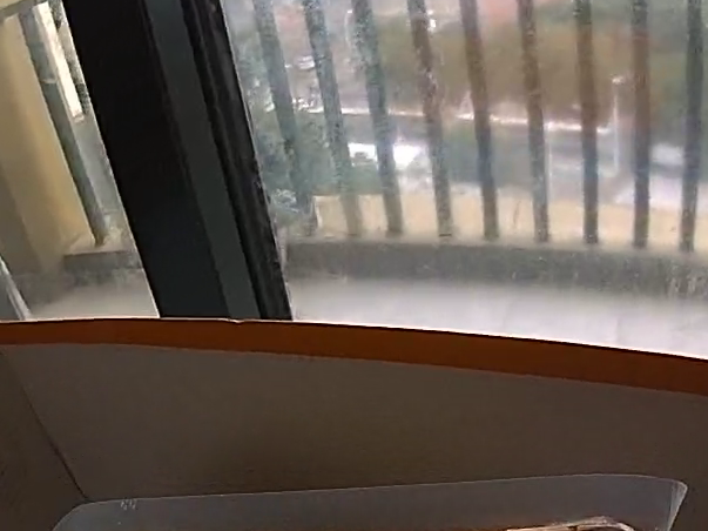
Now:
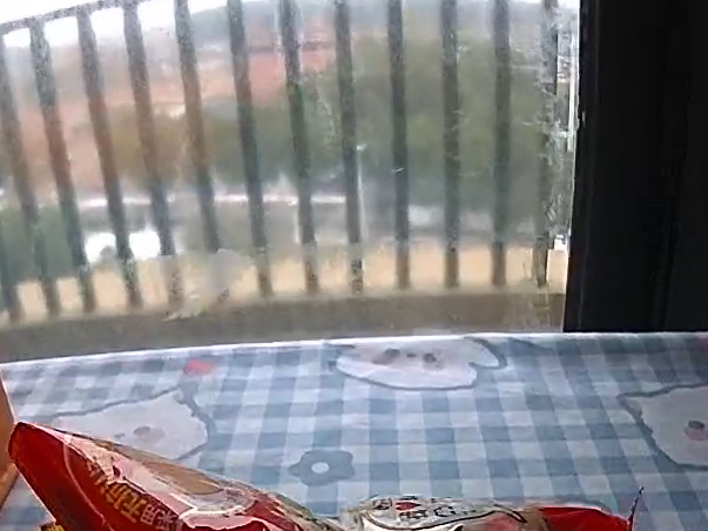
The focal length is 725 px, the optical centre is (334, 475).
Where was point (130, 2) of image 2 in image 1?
out of view
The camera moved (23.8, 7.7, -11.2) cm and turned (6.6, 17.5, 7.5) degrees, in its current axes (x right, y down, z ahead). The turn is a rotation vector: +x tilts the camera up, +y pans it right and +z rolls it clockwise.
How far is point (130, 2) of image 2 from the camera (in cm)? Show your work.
Match in image 1: out of view, so can't triangulate
Estimated depth ~ 49.3 cm
